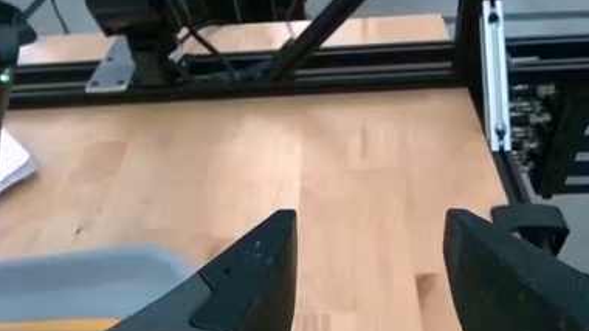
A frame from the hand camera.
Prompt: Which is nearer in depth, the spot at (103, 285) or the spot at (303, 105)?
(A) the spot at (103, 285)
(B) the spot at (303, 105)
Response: (A) the spot at (103, 285)

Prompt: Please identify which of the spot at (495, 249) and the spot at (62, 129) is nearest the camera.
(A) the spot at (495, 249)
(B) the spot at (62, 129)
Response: (A) the spot at (495, 249)

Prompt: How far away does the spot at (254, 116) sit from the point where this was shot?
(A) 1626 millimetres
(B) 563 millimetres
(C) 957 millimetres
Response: (B) 563 millimetres

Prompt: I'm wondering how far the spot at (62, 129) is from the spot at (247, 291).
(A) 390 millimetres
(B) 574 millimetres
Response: (B) 574 millimetres

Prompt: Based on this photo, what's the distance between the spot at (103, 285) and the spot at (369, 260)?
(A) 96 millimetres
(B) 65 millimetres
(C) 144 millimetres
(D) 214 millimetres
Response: (D) 214 millimetres

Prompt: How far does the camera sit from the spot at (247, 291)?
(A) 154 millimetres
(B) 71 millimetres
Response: (B) 71 millimetres

